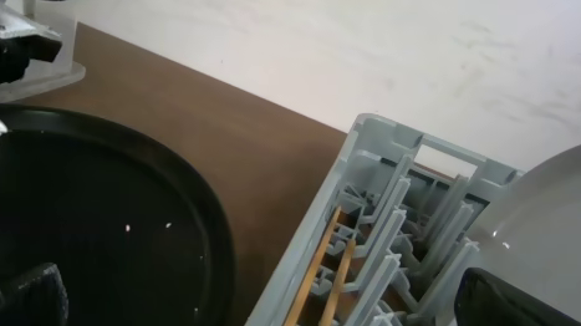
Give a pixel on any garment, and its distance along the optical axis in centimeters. I don't see any garment in this image.
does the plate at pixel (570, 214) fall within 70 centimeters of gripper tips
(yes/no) Yes.
